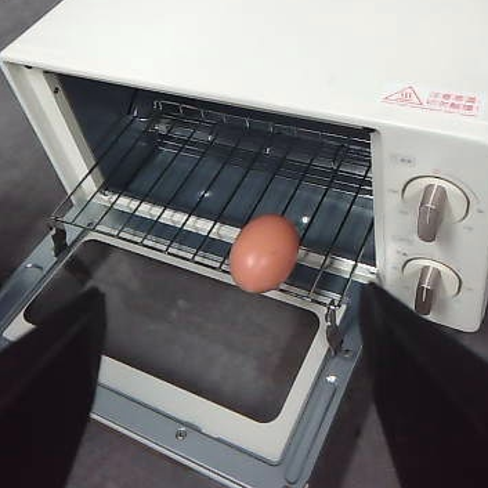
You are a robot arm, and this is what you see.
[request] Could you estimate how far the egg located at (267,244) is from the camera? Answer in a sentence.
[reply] Looking through the camera, the egg located at (267,244) is about 43.2 cm away.
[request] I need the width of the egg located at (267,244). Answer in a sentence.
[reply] The physical width of the egg located at (267,244) comes out to 4.3 cm.
